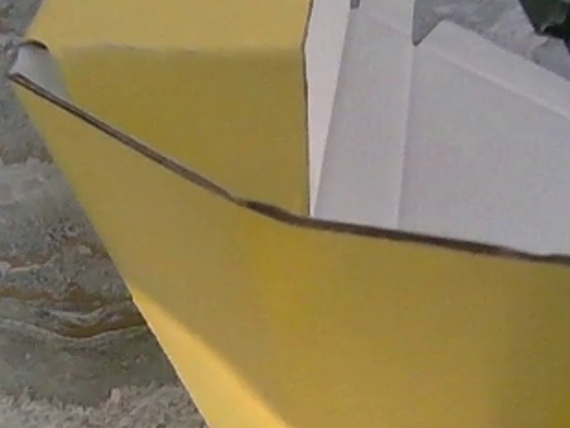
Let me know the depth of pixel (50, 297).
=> 17.8 cm
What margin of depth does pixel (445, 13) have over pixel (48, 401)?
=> 15.7 cm
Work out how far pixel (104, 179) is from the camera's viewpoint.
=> 8.6 cm
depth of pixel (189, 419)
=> 17.5 cm
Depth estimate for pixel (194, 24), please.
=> 8.1 cm
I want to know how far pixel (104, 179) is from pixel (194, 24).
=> 2.1 cm
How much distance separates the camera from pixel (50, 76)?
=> 8.3 cm
